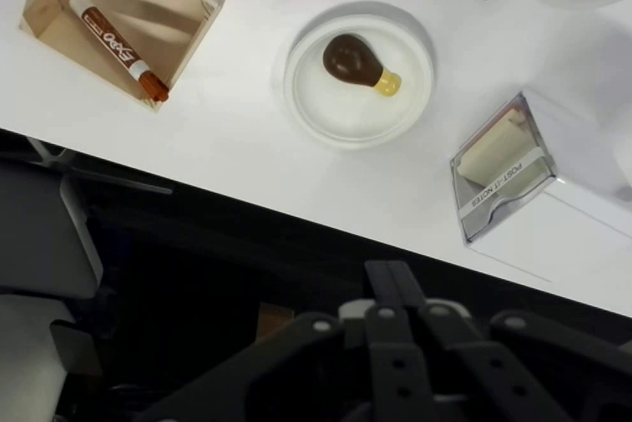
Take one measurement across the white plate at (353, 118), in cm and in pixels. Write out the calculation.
Real span ≈ 14.9 cm
Edges: (288, 108), (428, 52)
Span in the image = √((428 − 288)² + (108 − 52)²) = 151 px
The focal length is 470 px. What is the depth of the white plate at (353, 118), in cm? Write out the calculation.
Depth = focal length × real span ÷ span in the image = 470 × 14.9 ÷ 151 = 46.4 cm
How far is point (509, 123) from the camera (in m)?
0.462
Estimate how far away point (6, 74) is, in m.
0.505
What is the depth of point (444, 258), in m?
0.697
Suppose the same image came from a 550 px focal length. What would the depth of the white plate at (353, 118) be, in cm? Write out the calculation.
Depth = focal length × real span ÷ span in the image = 550 × 14.9 ÷ 151 = 54.3 cm
